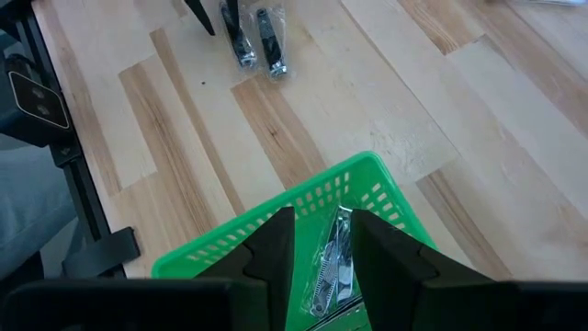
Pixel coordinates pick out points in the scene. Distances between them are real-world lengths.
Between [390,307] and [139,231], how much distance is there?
0.23m

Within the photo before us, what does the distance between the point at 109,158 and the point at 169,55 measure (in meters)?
0.11

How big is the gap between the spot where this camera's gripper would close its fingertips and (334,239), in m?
0.11

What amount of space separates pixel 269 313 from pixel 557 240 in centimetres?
24.6

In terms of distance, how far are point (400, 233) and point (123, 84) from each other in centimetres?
29.2

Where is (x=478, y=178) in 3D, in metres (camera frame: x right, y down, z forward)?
(0.141, 0.009, 0.228)

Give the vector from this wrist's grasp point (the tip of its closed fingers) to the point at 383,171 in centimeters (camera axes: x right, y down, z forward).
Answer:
(4.1, -1.6, 6.6)

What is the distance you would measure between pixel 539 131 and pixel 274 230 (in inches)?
10.00

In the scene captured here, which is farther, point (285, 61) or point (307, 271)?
point (285, 61)

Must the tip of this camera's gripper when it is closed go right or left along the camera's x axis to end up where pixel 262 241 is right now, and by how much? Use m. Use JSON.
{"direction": "left", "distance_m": 0.019}

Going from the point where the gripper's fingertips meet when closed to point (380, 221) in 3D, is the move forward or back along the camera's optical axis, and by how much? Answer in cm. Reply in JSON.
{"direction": "back", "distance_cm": 1.7}

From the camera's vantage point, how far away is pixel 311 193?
0.19 metres

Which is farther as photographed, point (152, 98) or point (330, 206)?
point (152, 98)

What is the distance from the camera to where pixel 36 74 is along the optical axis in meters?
0.29

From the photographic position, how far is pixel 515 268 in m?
0.21

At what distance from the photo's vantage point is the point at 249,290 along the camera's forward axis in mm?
45

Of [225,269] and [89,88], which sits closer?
[225,269]

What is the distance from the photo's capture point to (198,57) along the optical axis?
0.28 metres

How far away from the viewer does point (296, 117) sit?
25.6 centimetres

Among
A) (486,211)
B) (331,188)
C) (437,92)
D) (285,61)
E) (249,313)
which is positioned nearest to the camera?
(249,313)

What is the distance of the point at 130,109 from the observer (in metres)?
0.27

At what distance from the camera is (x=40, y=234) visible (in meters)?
0.57

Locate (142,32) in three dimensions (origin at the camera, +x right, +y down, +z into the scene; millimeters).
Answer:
(-152, -134, 295)

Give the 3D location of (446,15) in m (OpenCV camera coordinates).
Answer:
(0.138, -0.139, 0.270)

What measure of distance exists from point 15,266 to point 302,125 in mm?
656

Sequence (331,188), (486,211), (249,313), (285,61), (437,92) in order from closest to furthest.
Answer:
(249,313), (331,188), (486,211), (437,92), (285,61)

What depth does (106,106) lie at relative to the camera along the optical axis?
0.903 ft
